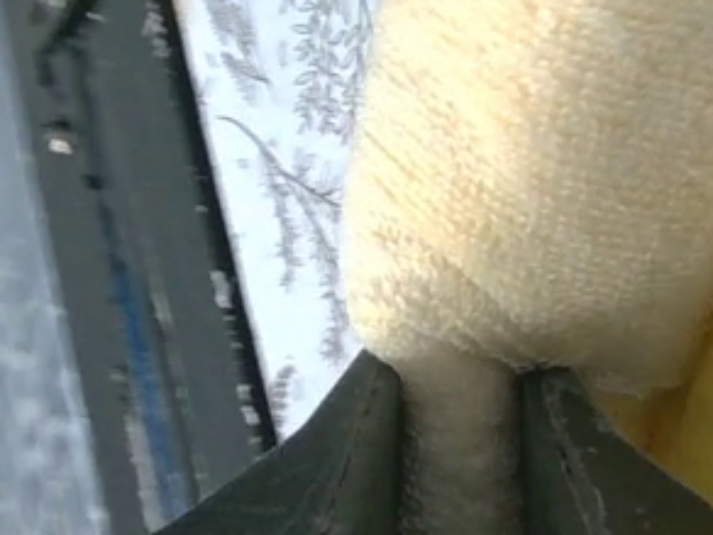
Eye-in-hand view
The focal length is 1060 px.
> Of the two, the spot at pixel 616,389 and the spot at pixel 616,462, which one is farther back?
the spot at pixel 616,389
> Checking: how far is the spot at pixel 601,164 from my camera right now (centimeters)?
10.6 cm
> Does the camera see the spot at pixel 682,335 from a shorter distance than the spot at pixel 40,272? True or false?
true
